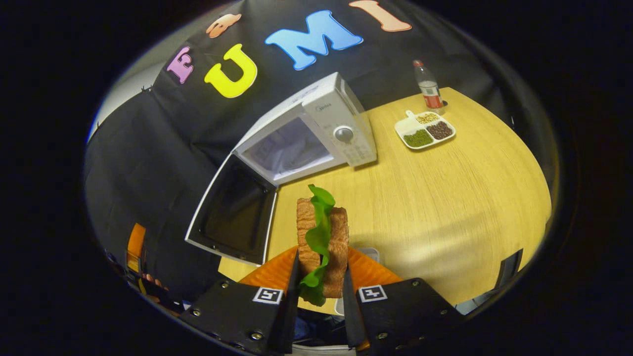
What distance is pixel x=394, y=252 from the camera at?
The depth is 242 millimetres.
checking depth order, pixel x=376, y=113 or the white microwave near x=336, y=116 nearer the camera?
The white microwave near x=336, y=116 is closer.
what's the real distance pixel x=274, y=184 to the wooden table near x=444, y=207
About 550 millimetres, straight-line.
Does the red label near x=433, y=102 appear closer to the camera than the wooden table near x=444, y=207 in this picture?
no
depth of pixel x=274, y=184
Somewhere near 591 millimetres.
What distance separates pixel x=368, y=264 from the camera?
I'd say 103 millimetres.
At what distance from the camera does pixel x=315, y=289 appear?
Depth: 97 millimetres.
